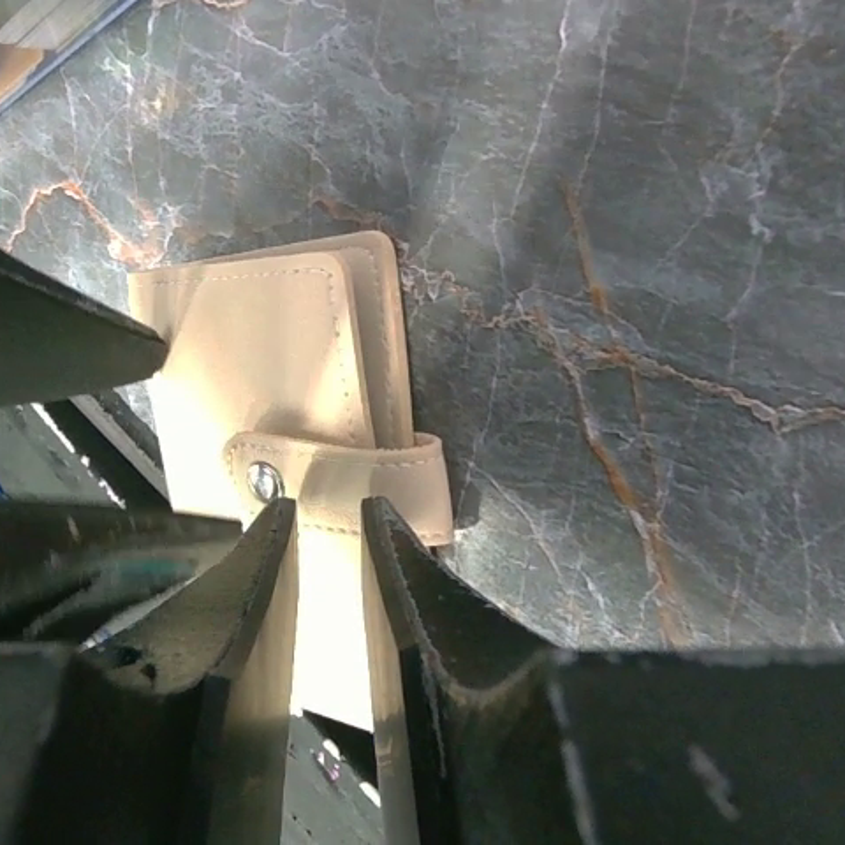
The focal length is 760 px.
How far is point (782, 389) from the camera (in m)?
0.11
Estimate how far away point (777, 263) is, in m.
0.11
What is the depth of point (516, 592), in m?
0.15
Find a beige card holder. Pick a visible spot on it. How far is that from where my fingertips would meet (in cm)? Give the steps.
Where the fingertips would meet: at (330, 513), depth ≈ 14.9 cm
Beige card holder: at (280, 388), depth ≈ 16.0 cm
Forward = object depth - fingertip depth = 16.0 - 14.9 = 1.1 cm
Right of the fingertips ≈ -1.0 cm
Down from the fingertips ≈ -2.5 cm
Total distance = sqrt(forward^2 + right^2 + down^2) = sqrt(1.1^2 + (-1.0)^2 + (-2.5)^2) = 2.9 cm
